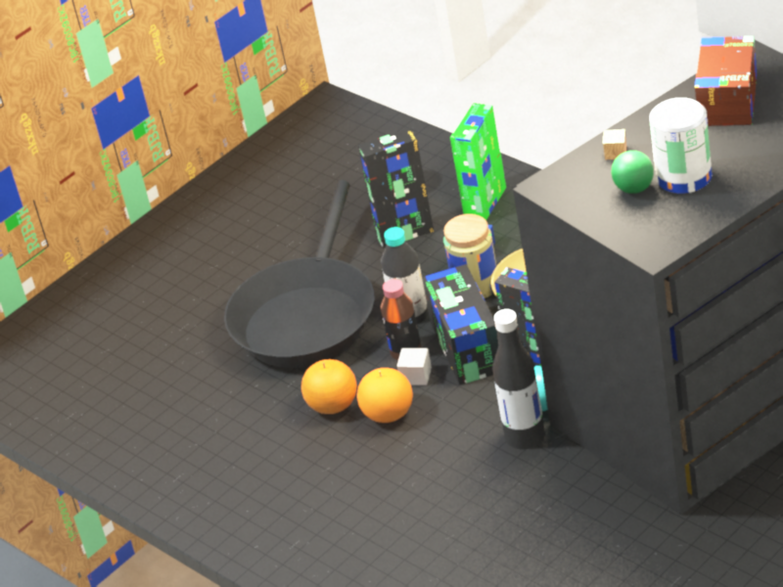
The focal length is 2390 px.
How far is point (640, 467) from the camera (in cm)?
336.6
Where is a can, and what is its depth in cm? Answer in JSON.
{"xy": [680, 146], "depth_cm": 313.1}
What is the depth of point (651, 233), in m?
3.134
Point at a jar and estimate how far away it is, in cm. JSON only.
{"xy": [471, 248], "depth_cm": 370.1}
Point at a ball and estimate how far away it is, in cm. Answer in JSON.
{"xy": [632, 172], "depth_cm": 316.6}
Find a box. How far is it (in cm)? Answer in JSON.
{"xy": [396, 185], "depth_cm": 384.4}
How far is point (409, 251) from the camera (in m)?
3.682
